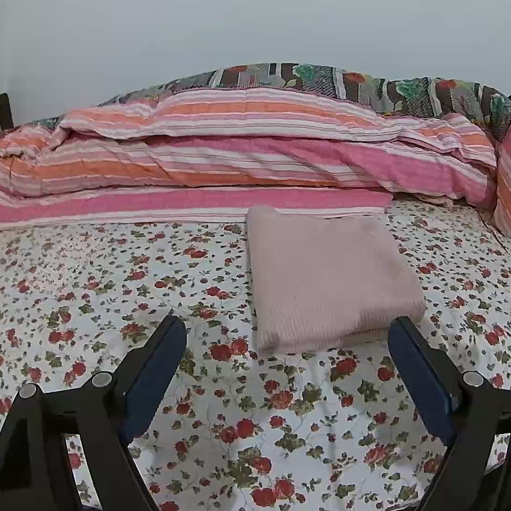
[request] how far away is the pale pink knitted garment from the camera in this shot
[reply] 13.1 inches
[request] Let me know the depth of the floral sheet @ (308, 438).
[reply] 8.9 inches
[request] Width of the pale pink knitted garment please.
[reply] 7.9 inches
